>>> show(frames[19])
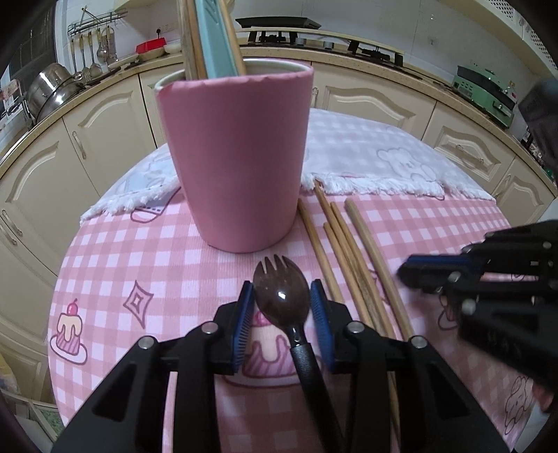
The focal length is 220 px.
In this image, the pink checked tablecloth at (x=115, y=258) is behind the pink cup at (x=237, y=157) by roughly 46 mm.
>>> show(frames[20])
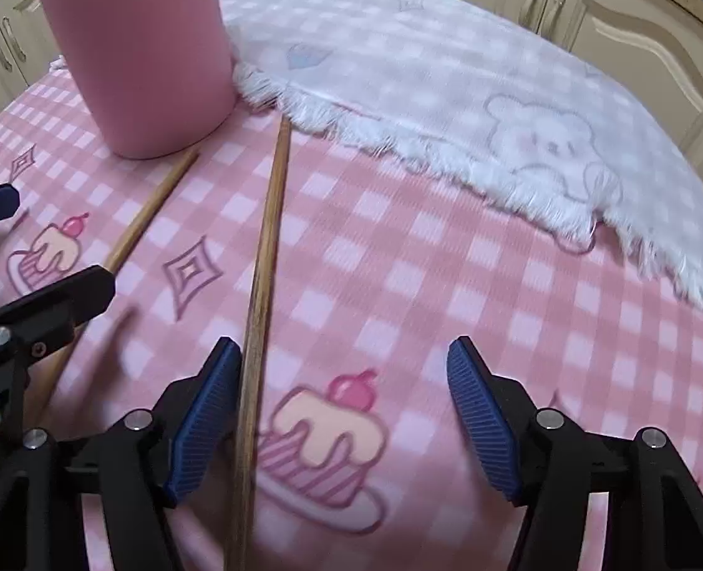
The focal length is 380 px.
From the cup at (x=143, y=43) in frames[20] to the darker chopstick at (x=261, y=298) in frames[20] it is 112 mm.
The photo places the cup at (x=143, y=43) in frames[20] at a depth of 112 mm.
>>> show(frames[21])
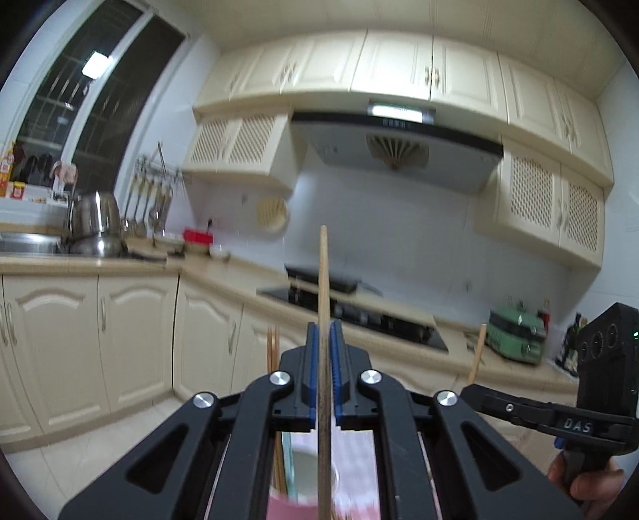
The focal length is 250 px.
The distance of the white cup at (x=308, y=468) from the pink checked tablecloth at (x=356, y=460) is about 158 mm.
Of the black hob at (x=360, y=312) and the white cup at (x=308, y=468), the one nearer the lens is the white cup.
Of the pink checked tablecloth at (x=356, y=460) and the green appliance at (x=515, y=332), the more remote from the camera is the green appliance.
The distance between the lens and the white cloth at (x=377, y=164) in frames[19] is 218 mm.
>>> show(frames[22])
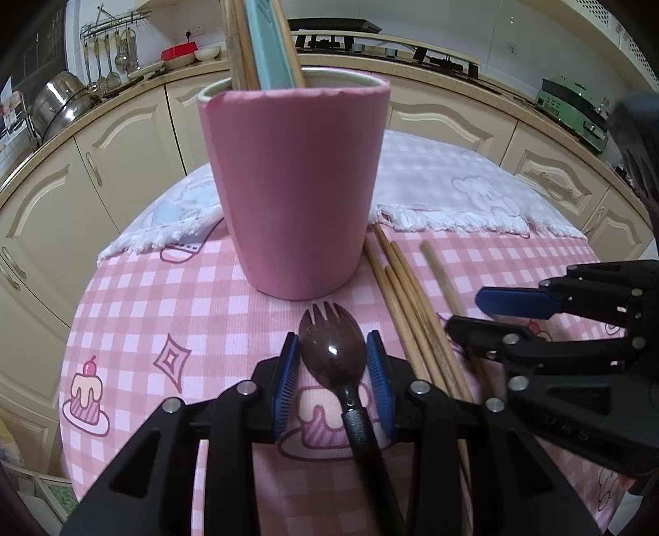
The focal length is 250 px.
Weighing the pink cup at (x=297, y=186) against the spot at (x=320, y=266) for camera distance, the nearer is the pink cup at (x=297, y=186).
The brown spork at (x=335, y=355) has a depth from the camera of 113 mm.
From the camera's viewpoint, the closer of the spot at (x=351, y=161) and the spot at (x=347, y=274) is the spot at (x=351, y=161).
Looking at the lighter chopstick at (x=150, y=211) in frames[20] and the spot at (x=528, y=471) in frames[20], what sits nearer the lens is the spot at (x=528, y=471) in frames[20].
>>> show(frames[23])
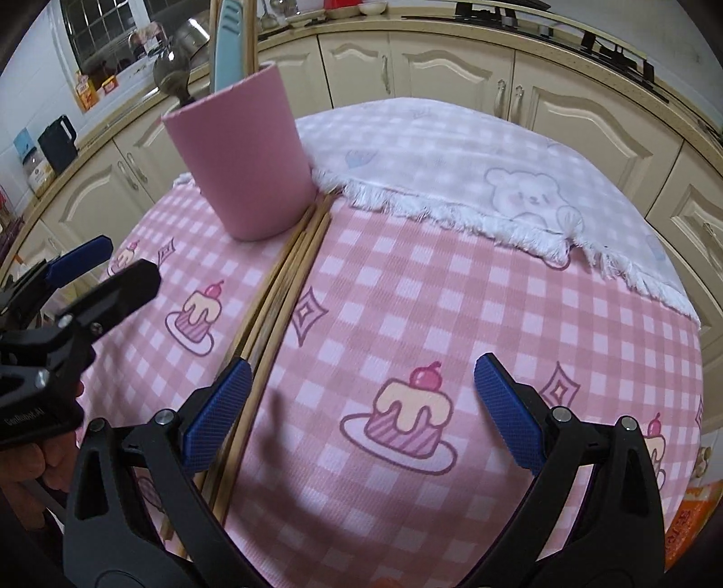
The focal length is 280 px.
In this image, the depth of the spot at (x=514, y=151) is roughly 213 mm.
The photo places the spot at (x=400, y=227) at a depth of 179 mm.
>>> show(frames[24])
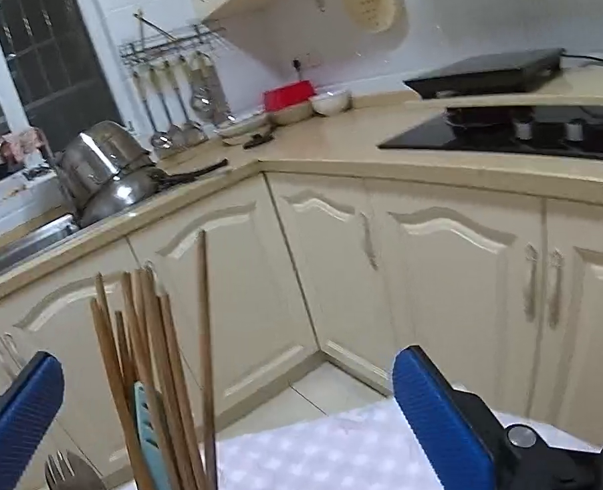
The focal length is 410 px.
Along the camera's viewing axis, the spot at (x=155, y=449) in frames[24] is 194 mm out.
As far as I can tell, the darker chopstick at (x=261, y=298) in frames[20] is 133 mm from the camera.
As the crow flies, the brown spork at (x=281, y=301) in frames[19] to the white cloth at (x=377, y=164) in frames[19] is 191 mm.
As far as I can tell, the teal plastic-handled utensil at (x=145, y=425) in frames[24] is 197 mm from the camera.
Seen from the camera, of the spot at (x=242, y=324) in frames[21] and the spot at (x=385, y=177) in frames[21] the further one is the spot at (x=385, y=177) in frames[21].
